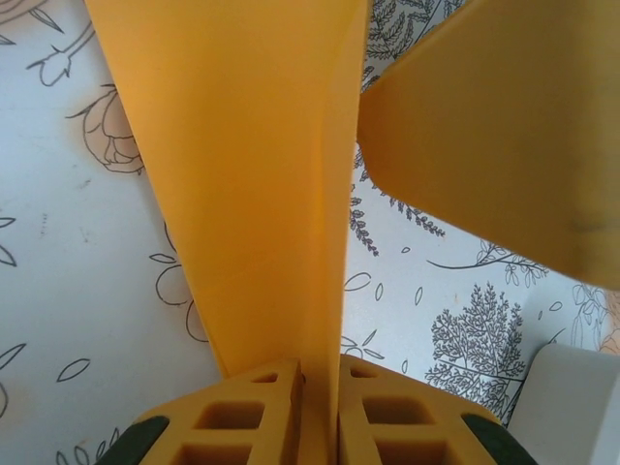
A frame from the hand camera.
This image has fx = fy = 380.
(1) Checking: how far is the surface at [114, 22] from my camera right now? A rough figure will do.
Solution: 8 centimetres
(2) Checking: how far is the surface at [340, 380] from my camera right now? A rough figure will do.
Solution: 8 centimetres
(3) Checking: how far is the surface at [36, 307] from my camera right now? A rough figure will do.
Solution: 7 centimetres
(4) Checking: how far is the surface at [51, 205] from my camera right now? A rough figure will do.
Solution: 7 centimetres
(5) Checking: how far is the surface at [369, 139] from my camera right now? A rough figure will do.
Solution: 6 centimetres
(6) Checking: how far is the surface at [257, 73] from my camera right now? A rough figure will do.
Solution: 9 centimetres
